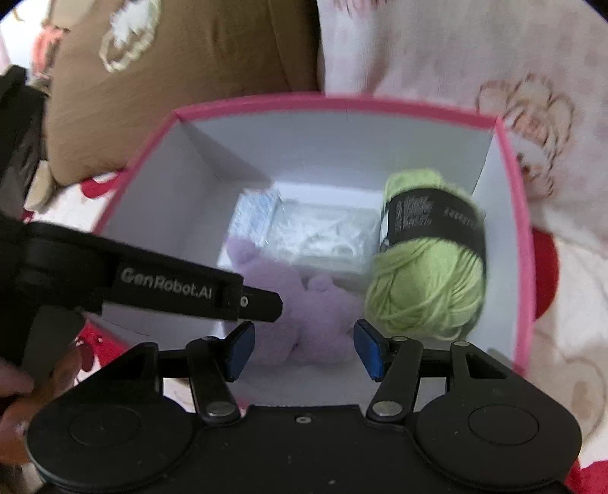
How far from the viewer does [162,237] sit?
10.17 inches

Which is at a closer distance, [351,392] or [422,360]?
[422,360]

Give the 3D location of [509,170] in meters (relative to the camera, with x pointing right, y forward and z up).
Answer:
(0.125, 0.131, 0.057)

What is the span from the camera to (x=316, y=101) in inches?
7.44

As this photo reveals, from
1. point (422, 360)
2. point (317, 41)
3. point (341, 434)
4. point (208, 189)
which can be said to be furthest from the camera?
point (208, 189)

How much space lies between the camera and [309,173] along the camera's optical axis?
27.0cm

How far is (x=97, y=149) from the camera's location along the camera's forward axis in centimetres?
35.5

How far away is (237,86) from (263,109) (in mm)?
56

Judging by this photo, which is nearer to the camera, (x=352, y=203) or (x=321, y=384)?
(x=321, y=384)

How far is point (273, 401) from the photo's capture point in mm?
200

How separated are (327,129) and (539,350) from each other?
256 millimetres

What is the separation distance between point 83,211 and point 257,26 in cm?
42.5

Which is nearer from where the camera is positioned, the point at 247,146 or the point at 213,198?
the point at 247,146

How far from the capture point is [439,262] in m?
0.148

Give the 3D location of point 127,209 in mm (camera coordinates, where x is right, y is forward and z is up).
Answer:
(-154, 211, 48)

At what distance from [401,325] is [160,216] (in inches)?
9.23

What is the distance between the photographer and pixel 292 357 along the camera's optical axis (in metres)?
0.203

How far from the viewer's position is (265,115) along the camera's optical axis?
0.705ft

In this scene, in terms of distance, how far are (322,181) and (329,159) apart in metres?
0.035

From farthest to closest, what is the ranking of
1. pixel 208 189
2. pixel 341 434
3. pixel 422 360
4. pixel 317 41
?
pixel 208 189
pixel 317 41
pixel 422 360
pixel 341 434

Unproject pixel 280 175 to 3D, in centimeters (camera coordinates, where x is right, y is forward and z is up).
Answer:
(-2.4, 28.7, 9.2)

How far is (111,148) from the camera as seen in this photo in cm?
34.8

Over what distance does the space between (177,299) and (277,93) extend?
23.2 centimetres
